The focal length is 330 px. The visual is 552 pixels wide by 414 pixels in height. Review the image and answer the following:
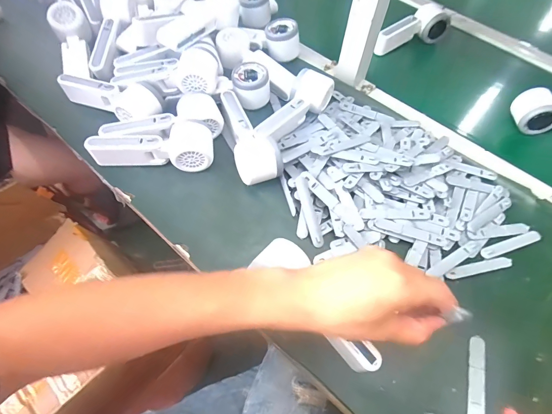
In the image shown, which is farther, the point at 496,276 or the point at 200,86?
the point at 200,86

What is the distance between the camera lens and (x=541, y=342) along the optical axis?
0.390 m

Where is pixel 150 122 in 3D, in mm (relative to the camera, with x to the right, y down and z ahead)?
(-177, -120, 473)

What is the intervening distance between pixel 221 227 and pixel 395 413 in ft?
0.968

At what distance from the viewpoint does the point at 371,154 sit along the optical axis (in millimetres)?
477

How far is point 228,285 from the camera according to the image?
290mm

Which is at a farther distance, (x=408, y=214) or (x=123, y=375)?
(x=123, y=375)

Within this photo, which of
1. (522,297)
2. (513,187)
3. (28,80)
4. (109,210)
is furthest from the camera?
(109,210)

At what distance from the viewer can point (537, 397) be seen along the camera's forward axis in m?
0.365

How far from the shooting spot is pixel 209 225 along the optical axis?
1.496 ft

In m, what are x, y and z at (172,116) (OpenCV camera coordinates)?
(-0.148, -0.129, 0.477)

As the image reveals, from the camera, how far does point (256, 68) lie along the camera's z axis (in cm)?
53.6

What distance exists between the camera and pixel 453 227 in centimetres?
45.4

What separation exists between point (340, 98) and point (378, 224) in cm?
25.1

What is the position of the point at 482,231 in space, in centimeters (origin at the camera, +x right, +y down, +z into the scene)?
(28.1, 3.4, 45.5)

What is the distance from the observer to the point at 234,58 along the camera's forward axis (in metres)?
0.572

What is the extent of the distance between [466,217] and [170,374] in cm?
68.2

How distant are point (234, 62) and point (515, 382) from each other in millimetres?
589

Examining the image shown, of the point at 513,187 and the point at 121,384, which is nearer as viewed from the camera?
the point at 513,187

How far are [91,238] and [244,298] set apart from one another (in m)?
0.505

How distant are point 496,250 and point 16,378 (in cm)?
53.0

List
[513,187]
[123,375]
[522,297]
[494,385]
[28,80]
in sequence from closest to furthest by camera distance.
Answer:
[494,385]
[522,297]
[513,187]
[123,375]
[28,80]

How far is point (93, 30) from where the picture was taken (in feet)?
1.961
